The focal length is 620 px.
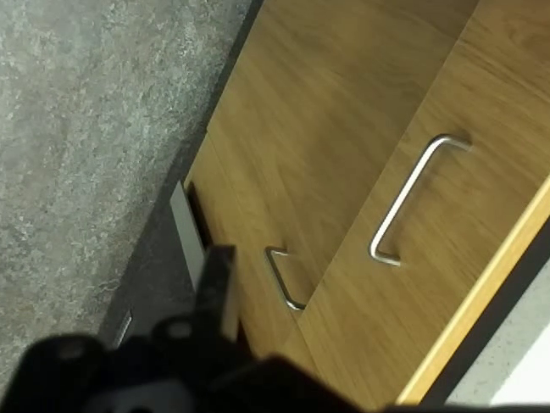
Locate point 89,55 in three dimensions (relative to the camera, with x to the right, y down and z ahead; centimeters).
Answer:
(-31.7, -25.8, 105.7)

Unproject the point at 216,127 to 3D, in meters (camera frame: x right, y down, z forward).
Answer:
(-0.094, -0.127, 0.998)

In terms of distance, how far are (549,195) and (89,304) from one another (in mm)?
1127

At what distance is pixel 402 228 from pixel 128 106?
772 mm

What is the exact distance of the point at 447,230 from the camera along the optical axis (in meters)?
0.428

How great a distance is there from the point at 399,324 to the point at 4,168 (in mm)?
893

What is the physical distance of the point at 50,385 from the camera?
0.329 feet

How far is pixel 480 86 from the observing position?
436 mm

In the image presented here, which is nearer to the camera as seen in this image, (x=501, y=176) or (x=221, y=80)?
(x=501, y=176)

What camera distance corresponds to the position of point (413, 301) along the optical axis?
1.446ft

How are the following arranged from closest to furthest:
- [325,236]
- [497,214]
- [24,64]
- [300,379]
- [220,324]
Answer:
[300,379] → [220,324] → [497,214] → [325,236] → [24,64]

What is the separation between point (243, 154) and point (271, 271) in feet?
0.756

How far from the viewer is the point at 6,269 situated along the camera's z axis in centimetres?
122.8

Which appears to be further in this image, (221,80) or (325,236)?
(221,80)

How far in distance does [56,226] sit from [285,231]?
659 millimetres

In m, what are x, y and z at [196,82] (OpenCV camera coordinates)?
(-0.145, -0.228, 1.136)

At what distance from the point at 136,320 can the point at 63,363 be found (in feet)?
3.951

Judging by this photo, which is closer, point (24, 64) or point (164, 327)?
point (164, 327)

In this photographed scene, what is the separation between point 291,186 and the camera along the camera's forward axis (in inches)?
28.57

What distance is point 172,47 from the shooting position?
1090mm

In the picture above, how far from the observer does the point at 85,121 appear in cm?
111.4

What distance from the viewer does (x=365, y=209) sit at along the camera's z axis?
51.1 centimetres

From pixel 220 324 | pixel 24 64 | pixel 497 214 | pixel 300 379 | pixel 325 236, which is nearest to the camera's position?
pixel 300 379
